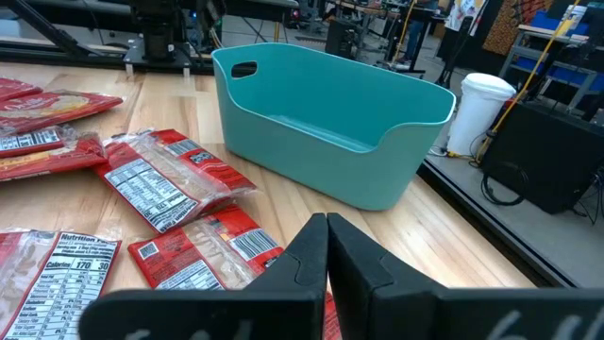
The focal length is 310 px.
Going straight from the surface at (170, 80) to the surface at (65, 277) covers 19.3 inches.
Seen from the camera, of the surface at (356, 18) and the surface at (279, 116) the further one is the surface at (356, 18).
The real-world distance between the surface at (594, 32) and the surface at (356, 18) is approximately 125.9 inches.
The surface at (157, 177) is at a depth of 11.7 inches.
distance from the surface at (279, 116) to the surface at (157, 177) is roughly 10.4 inches
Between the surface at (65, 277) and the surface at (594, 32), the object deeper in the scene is the surface at (594, 32).
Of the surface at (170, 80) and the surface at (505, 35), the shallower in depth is the surface at (170, 80).
